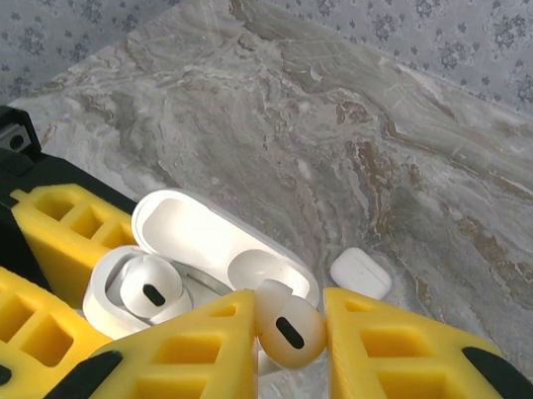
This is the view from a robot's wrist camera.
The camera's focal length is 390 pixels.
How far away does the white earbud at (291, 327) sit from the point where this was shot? 8.5 centimeters, roughly.
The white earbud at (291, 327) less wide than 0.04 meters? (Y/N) Y
